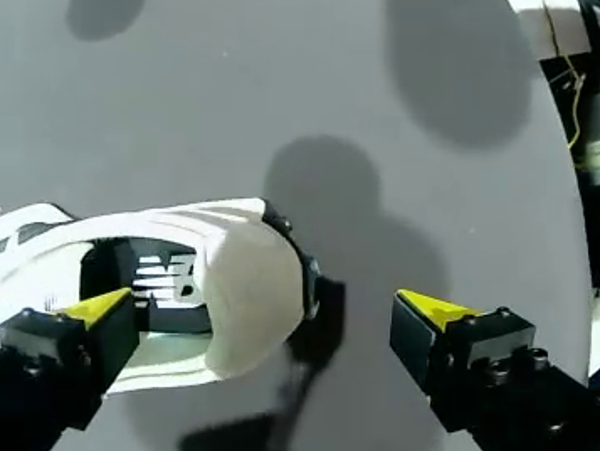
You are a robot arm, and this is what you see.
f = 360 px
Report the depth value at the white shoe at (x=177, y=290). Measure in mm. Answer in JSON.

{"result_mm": 182}

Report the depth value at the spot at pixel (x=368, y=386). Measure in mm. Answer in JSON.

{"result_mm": 229}

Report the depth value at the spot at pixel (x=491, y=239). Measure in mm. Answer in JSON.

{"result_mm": 232}

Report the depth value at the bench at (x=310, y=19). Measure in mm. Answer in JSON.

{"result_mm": 221}

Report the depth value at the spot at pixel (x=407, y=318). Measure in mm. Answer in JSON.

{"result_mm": 93}

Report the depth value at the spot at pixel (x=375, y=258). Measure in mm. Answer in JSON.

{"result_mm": 227}

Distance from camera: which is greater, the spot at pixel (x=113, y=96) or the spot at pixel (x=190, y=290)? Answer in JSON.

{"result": "spot at pixel (x=113, y=96)"}

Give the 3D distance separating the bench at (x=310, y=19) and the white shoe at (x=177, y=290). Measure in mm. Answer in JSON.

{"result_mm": 199}

